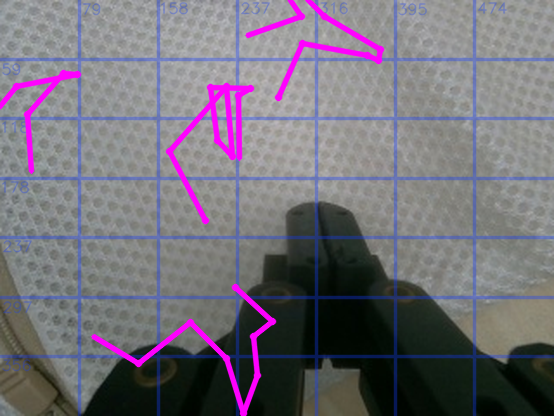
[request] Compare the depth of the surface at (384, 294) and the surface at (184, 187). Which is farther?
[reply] That would be the surface at (184, 187).
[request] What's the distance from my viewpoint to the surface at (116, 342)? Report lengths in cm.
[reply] Close to 12 cm.
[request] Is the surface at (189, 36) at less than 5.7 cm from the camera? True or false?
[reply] False.
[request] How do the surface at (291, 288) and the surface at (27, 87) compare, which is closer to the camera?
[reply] The surface at (291, 288) is closest.
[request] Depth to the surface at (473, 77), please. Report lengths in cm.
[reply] 13 cm or so.
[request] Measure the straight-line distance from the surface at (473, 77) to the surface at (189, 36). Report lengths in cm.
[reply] About 10 cm.
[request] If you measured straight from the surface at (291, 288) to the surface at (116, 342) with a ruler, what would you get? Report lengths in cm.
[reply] Around 7 cm.
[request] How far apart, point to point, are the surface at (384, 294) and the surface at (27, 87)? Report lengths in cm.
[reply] It comes to 13 cm.
